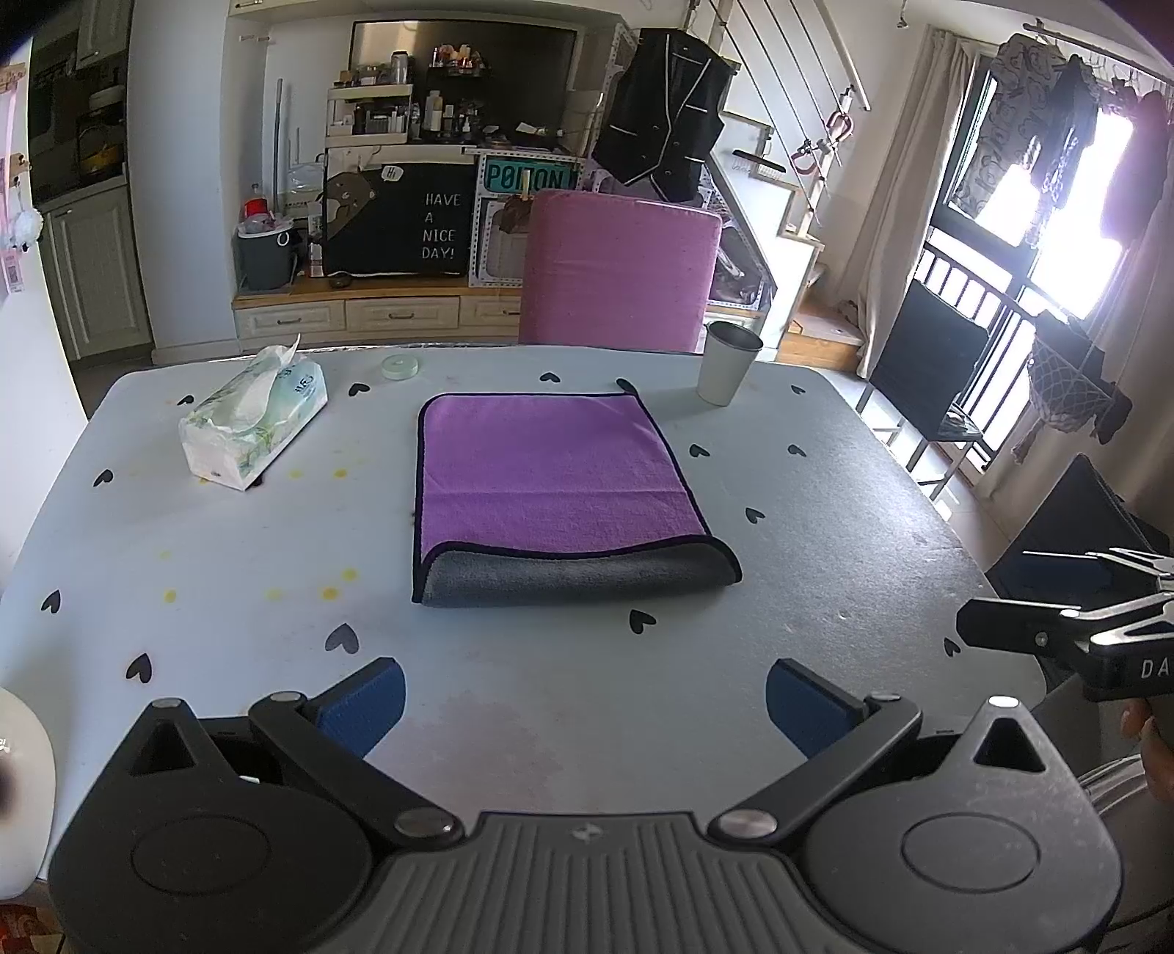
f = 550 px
If a cloth is pulled across the picture starting from the right edge, which gets covered first: the tissue pack or the cup? The cup
Suppose a detector swapped the horizontal pixel positions of the tissue pack and the cup, with x growing rightward. Would the x-value it gives the cup be too small or too large? Too small
